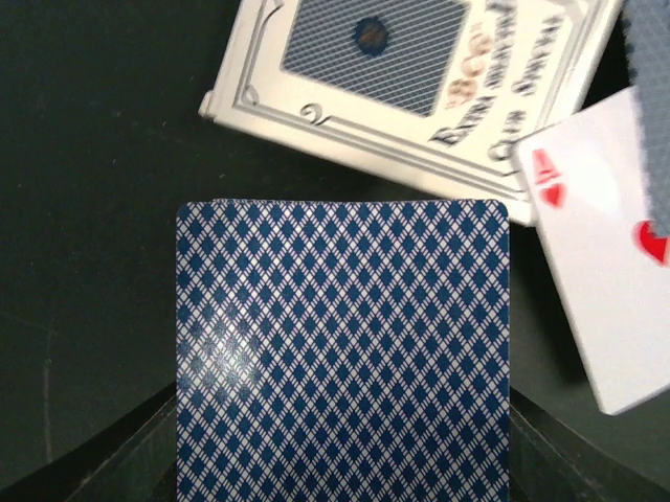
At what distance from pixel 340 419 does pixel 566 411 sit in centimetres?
9.9

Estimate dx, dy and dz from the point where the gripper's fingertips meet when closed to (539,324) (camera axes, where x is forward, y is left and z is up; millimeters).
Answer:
(33, -64, 11)

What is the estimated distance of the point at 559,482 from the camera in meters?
0.06

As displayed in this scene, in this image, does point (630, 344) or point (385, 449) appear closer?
point (385, 449)

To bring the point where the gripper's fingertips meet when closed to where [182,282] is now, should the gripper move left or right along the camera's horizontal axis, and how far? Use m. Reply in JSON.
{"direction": "left", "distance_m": 0.027}

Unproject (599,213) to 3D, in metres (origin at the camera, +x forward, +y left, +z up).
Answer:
(0.109, -0.070, 0.011)

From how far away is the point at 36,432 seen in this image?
142 mm

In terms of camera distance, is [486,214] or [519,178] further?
[519,178]

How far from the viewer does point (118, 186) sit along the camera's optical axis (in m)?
0.13

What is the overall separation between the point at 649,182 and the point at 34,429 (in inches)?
8.26

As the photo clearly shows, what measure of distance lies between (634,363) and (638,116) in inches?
2.73

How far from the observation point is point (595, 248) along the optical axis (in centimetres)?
11.0

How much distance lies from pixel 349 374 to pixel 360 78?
7.3cm

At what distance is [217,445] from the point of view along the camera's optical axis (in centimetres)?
7.0

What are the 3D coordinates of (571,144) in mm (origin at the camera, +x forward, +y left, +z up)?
(105, -60, 28)

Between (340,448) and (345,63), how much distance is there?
0.288 feet

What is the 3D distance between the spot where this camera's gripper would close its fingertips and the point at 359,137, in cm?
6.4

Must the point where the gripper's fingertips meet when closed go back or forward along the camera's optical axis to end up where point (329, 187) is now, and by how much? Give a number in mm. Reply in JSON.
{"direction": "forward", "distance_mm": 30}

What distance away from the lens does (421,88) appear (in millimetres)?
103

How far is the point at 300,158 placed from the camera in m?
0.12

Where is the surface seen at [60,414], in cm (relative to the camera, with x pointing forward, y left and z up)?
(14.1, 9.6, -5.6)

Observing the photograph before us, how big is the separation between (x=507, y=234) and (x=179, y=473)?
0.07 m

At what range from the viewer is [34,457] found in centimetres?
14.4

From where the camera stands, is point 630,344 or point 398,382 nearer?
point 398,382

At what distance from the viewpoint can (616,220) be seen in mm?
110
